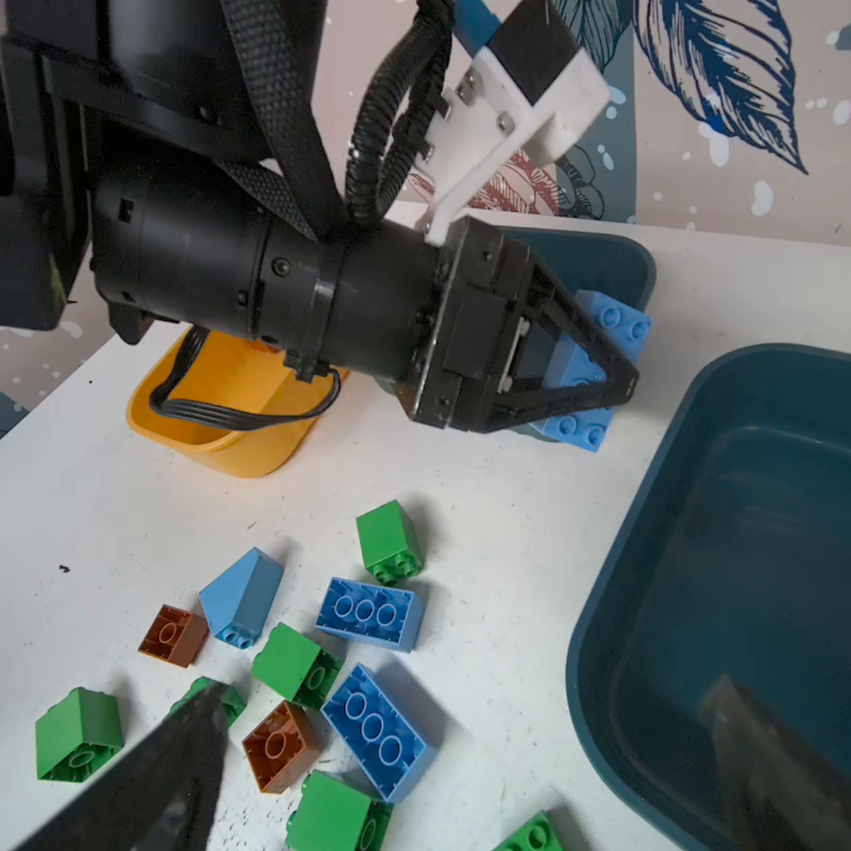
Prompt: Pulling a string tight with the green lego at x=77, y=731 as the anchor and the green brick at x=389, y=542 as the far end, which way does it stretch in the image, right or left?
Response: Right

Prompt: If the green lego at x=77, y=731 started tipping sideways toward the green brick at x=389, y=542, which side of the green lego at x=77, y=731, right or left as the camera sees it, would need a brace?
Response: Right

